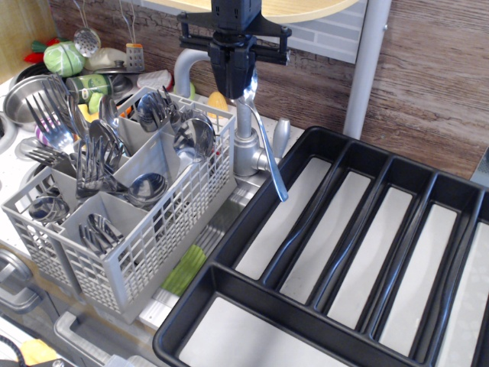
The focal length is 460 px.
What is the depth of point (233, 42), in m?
0.410
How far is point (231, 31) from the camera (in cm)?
38.7
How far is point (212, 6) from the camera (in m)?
0.381
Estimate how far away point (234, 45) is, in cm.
40.6
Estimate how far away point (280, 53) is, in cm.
39.3
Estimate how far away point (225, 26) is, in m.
0.389
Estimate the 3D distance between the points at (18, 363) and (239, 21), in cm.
29.0
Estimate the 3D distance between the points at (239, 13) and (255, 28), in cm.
2.0
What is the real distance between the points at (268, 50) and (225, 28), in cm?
4.1
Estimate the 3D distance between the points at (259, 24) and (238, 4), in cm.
3.0
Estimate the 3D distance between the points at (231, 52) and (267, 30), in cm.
4.0
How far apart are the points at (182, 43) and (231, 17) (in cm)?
6.2
